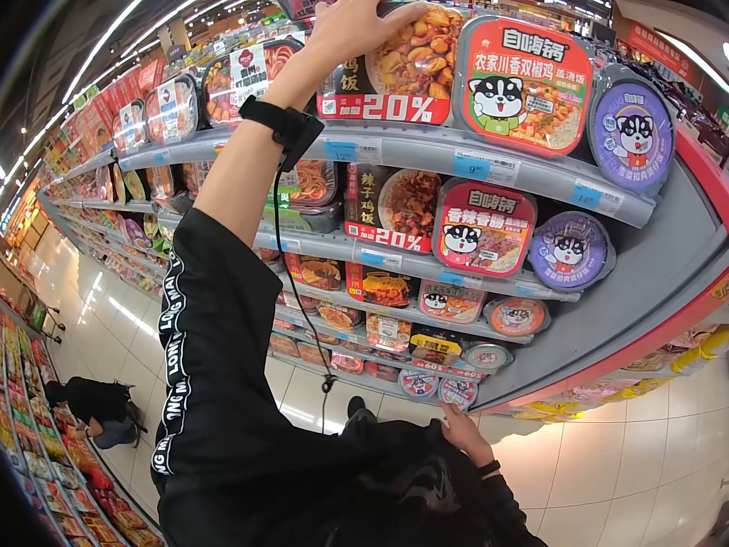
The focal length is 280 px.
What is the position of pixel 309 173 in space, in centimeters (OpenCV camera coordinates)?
(-9.6, -17.1, 45.1)

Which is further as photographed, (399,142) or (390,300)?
(390,300)

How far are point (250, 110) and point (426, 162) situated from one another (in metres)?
0.21

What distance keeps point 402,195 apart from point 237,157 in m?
0.30

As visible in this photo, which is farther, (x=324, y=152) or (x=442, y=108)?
(x=324, y=152)

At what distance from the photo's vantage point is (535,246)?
40.5 cm

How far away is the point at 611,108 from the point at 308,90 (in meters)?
0.33

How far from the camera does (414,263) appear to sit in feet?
1.68

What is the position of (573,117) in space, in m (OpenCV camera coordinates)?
(0.227, -0.175, 0.207)

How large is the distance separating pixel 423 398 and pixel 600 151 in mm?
1276

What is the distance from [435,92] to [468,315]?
0.53m

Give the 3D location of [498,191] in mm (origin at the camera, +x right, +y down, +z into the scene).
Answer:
(194, -121, 361)

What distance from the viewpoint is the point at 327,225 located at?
1.854ft

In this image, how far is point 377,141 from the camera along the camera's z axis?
31.3 centimetres

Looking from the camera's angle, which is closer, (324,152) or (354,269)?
(324,152)

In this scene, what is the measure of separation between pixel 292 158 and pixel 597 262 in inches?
19.56

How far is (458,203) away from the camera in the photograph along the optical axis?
396 millimetres

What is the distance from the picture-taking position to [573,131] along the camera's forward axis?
0.22 meters

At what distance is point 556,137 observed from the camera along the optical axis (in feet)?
0.76

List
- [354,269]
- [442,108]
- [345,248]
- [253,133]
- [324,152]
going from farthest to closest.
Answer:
1. [354,269]
2. [345,248]
3. [324,152]
4. [442,108]
5. [253,133]

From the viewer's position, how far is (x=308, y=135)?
0.28 metres

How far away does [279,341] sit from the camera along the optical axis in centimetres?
153.3

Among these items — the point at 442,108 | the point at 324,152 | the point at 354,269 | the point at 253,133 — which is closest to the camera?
the point at 253,133
